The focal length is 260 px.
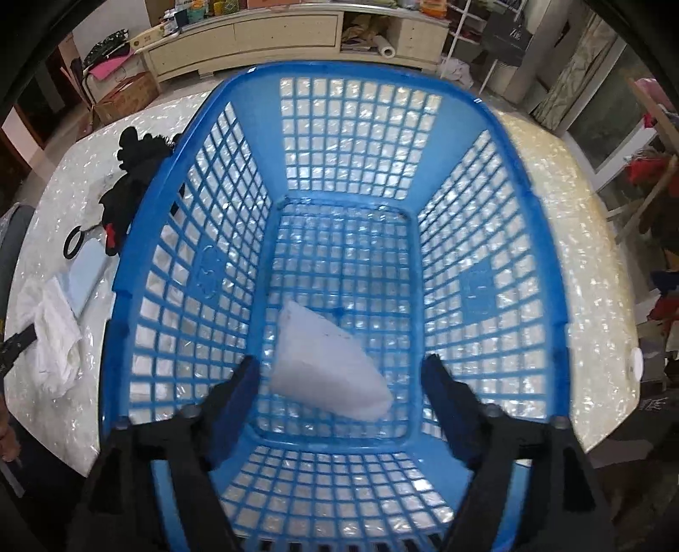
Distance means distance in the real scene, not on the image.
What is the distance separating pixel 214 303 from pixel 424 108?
192mm

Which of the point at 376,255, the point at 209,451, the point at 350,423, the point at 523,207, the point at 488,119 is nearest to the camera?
the point at 209,451

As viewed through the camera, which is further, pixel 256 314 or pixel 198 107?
pixel 198 107

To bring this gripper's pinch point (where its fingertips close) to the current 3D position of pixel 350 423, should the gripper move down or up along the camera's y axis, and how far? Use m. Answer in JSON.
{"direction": "down", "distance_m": 0.064}

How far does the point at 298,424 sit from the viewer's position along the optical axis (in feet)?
0.582

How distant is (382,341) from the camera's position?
201mm

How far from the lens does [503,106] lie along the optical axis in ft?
3.680

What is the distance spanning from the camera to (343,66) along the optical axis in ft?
0.413

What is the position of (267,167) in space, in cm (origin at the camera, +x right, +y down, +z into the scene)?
(-6.0, -9.9, 19.0)

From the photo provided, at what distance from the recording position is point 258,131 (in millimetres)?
158

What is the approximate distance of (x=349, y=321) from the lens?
0.204 m

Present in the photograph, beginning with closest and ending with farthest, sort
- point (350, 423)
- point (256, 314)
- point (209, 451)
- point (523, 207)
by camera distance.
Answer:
point (209, 451)
point (523, 207)
point (350, 423)
point (256, 314)

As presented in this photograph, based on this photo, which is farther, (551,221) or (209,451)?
(551,221)

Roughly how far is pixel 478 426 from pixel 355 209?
20.9 centimetres

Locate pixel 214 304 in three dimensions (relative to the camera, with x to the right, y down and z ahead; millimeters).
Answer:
(-80, 9, 151)

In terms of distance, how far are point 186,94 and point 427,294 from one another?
1612 millimetres

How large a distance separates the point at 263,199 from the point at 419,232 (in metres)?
0.144

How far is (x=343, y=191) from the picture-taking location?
0.756 ft

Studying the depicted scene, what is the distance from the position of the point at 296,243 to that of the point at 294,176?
61 mm

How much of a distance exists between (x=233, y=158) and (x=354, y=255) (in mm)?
127

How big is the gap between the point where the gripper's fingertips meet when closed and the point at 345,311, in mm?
80

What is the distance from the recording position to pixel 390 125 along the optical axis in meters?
0.165

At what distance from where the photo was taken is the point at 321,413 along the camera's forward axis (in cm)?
18.1

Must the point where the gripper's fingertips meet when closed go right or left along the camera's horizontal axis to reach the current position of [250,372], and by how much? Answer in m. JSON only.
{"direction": "left", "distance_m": 0.037}

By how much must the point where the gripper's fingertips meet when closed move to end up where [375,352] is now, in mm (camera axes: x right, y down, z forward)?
(26, 12, 68)

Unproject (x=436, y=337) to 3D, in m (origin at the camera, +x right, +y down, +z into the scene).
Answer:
(0.076, 0.038, 0.195)

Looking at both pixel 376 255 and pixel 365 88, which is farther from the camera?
pixel 376 255
